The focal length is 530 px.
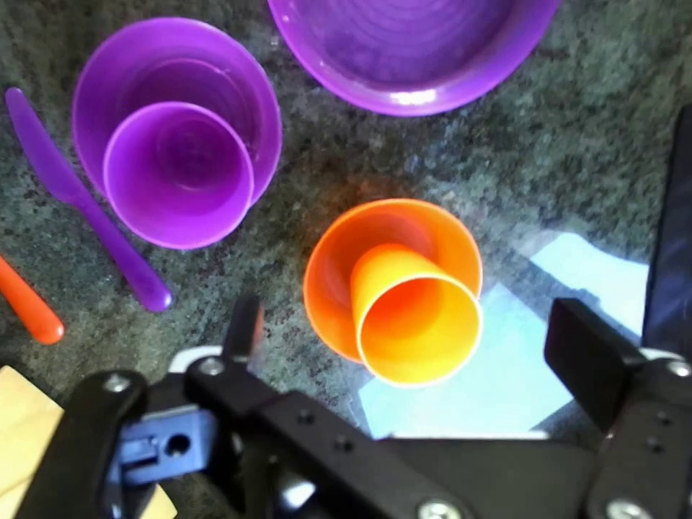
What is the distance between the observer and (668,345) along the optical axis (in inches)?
18.17

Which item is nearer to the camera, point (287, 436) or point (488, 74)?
point (287, 436)

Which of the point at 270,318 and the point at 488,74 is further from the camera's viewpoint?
the point at 270,318

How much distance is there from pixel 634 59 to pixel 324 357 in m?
0.30

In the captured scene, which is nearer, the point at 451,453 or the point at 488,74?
the point at 451,453

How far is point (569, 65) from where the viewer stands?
1.221 ft

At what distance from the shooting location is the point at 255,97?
33.8cm

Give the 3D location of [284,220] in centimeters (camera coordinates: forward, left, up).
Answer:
(37.6, 4.4, 2.8)

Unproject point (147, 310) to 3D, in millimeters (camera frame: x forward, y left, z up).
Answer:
(382, 148, -38)

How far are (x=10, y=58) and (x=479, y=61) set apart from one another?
0.30m

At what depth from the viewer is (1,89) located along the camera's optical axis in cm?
31.8

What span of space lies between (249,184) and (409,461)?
21.2cm

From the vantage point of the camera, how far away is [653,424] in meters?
0.09

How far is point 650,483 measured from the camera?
0.08 meters

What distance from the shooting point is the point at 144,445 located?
0.11 meters

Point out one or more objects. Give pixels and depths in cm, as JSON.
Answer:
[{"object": "purple plastic tumbler", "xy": [179, 176], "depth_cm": 34.6}, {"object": "purple plastic knife", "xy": [90, 209], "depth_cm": 34.7}, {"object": "purple shallow plastic bowl", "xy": [127, 69], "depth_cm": 31.4}]

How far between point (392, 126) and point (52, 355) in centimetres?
30.1

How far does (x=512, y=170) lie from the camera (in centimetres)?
39.1
